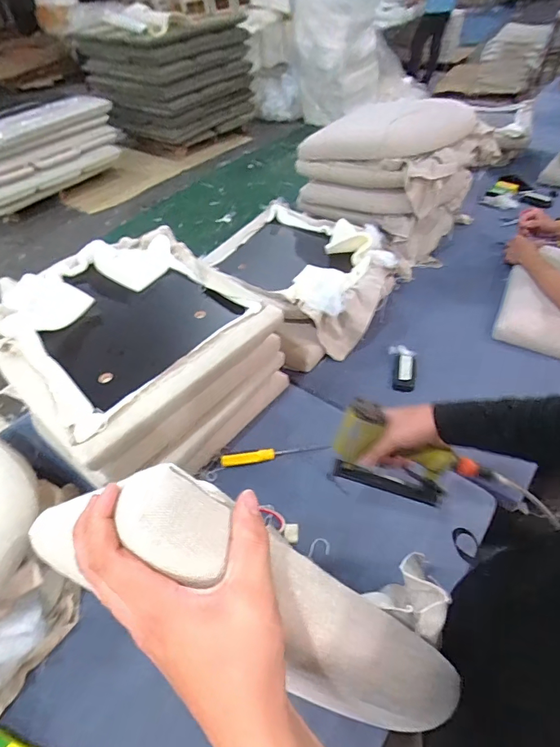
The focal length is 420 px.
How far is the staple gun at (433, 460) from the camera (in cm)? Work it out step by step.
Edge pixels: (337, 431), (489, 478)
True size ≈ 24.2 cm
Apparent size = √((489 − 337)² + (478 − 431)²) = 159 px
Distance = focal length × true size / apparent size = 420 × 24.2 / 159 = 63.9 cm
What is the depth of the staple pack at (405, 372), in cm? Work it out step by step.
Edge pixels: (405, 353), (403, 392)
True size ≈ 9.5 cm
Apparent size = √((405 − 403)² + (392 − 353)²) = 39 px
Distance = focal length × true size / apparent size = 420 × 9.5 / 39 = 102.3 cm
